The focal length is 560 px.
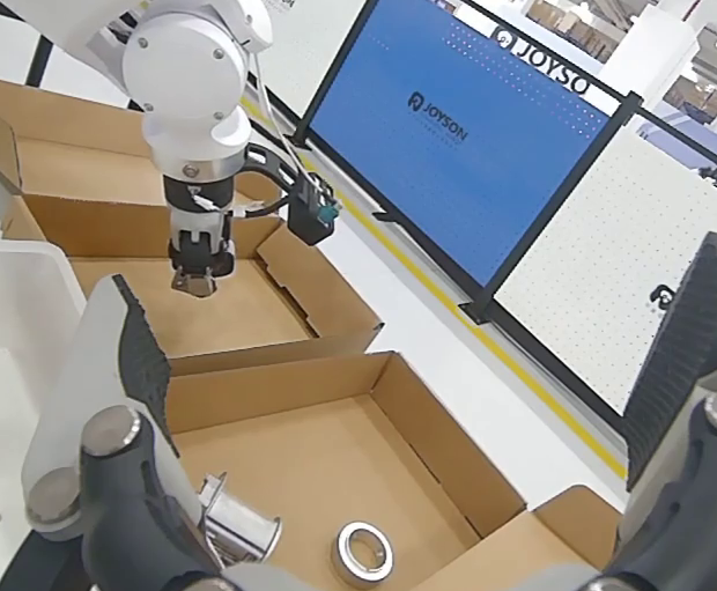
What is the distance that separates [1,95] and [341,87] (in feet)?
2.474

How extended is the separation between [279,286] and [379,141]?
61.6 centimetres

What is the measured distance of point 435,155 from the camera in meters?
1.131

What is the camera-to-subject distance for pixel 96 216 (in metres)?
0.588

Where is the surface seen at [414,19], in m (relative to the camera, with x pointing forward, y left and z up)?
(1.152, -0.108, 0.591)

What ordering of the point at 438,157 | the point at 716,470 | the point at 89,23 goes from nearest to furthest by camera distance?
the point at 716,470 < the point at 89,23 < the point at 438,157

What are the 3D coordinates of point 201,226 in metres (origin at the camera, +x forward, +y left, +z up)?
(0.498, 0.137, 0.056)

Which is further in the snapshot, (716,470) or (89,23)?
(89,23)

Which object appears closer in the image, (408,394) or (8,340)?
(8,340)

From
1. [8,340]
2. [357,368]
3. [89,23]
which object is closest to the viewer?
[89,23]

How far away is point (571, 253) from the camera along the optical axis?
0.971m

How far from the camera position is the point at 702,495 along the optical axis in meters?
0.069

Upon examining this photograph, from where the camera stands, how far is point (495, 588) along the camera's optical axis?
0.412 metres

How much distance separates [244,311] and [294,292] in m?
0.089

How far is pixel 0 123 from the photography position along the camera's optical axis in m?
0.537

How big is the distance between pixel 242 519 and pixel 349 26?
1148 millimetres

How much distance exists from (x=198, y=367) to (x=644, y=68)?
12.572 feet

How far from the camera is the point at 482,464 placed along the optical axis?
53.9 centimetres

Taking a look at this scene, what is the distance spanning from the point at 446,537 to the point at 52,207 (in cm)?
47.1

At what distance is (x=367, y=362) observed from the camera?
60.2cm

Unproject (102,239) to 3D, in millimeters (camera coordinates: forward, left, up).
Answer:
(607, 264, 54)

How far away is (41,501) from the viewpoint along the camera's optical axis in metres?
0.088

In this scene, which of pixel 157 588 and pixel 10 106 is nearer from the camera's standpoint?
pixel 157 588
